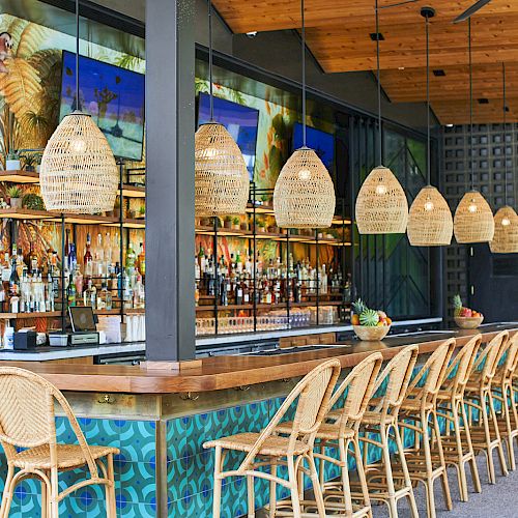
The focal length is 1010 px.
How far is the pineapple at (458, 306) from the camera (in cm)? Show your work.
Edges: (457, 294), (458, 315)
Real span ≈ 20.8 cm
Span in the image = √((458 − 457)² + (315 − 294)²) = 21 px
Distance from the camera = focal length × real span / span in the image = 1010 × 20.8 / 21 = 1000.4 cm
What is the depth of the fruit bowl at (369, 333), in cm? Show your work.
Edges: (353, 330), (389, 330)
Real span ≈ 26.0 cm
Span in the image = 389 − 353 = 36 px
Distance from the camera = focal length × real span / span in the image = 1010 × 26.0 / 36 = 729.4 cm
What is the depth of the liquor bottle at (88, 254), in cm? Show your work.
Edges: (88, 233), (87, 275)
Real span ≈ 33.7 cm
Span in the image = √((88 − 87)² + (275 − 233)²) = 42 px
Distance from the camera = focal length × real span / span in the image = 1010 × 33.7 / 42 = 810.4 cm
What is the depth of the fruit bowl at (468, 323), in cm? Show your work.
Edges: (454, 320), (483, 320)
Real span ≈ 27.2 cm
Span in the image = 483 − 454 = 29 px
Distance from the camera = focal length × real span / span in the image = 1010 × 27.2 / 29 = 947.3 cm
